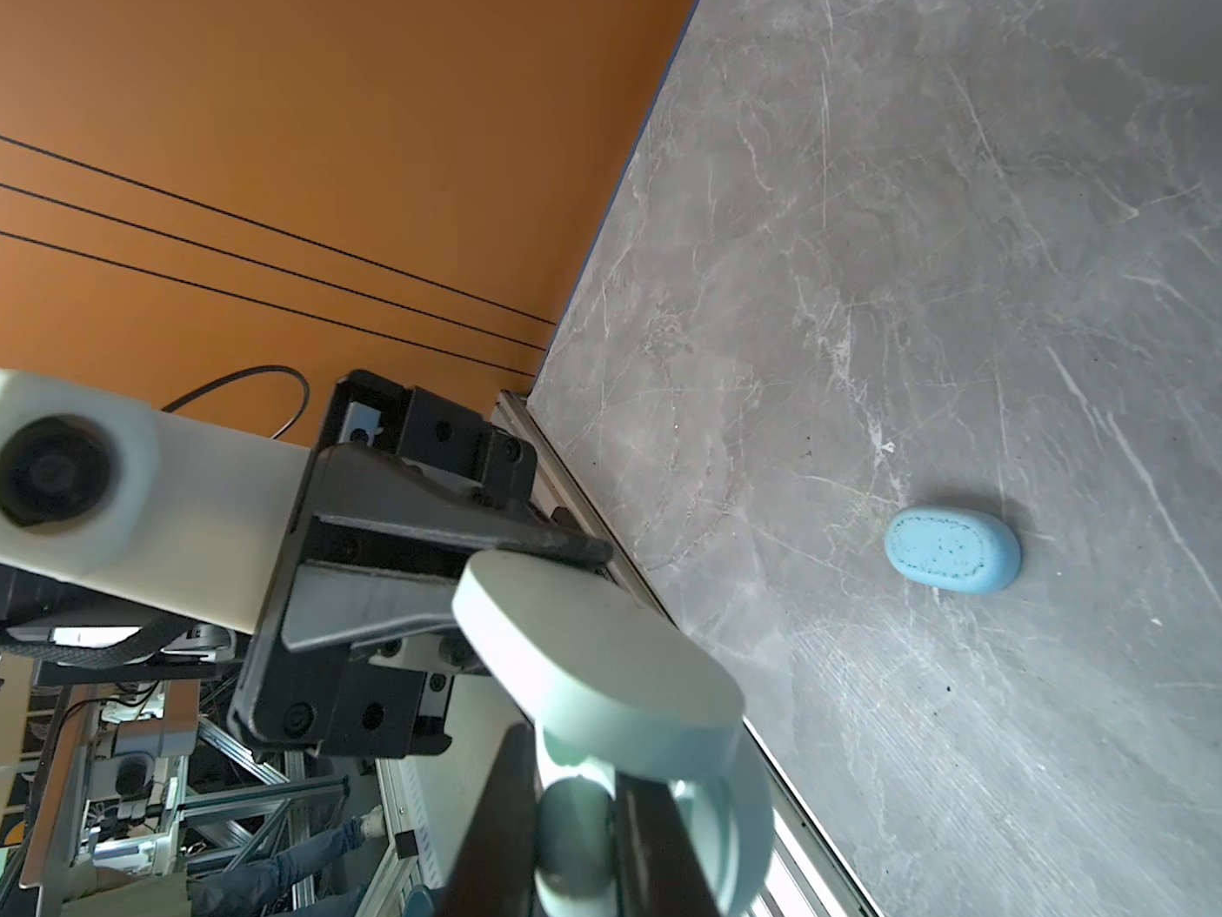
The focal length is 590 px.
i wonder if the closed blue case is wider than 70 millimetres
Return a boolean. False
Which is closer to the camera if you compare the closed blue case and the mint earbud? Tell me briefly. The mint earbud is the nearer one.
